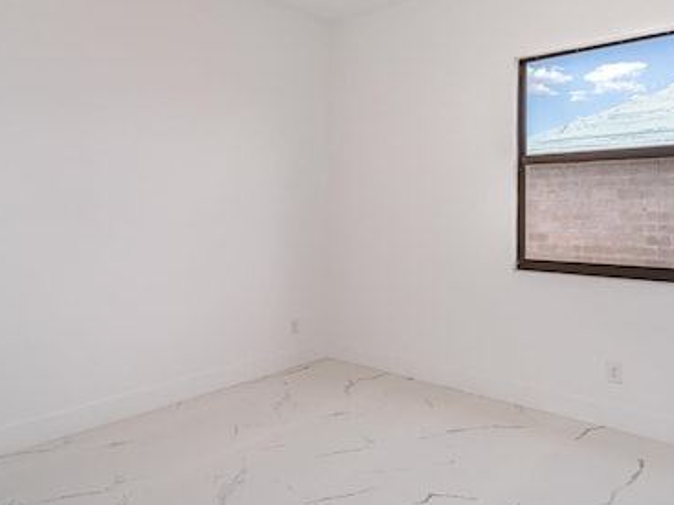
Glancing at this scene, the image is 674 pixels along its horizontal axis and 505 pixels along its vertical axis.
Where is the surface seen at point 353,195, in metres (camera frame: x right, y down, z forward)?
(0.12, -0.46, 4.60)

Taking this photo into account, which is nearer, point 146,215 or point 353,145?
point 146,215

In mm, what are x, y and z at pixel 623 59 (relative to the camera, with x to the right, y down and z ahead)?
(1643, -1116, 3332)

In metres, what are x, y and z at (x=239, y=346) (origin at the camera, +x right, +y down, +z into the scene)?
(-0.69, 0.65, 4.12)

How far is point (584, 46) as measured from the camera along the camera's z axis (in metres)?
3.43

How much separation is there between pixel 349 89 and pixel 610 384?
2772mm

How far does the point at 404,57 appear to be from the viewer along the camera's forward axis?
422cm

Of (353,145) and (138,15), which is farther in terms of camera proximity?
(353,145)

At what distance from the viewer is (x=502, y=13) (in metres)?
3.70

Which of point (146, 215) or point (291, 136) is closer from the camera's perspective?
point (146, 215)

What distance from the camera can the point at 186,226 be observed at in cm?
371

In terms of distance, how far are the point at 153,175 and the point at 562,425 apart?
2.82m

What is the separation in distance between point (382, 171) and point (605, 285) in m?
1.74

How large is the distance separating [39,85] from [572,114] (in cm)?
306

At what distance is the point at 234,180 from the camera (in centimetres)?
401

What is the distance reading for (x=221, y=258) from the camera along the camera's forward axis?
3947 millimetres

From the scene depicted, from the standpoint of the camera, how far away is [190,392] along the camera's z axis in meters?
3.78

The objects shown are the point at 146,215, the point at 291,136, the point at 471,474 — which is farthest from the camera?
the point at 291,136

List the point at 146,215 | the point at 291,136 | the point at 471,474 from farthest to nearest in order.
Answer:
1. the point at 291,136
2. the point at 146,215
3. the point at 471,474

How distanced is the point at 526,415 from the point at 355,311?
5.03 ft

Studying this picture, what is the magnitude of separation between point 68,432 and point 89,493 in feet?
2.35

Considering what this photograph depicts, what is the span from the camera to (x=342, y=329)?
4744mm

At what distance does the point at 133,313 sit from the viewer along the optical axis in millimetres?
3450
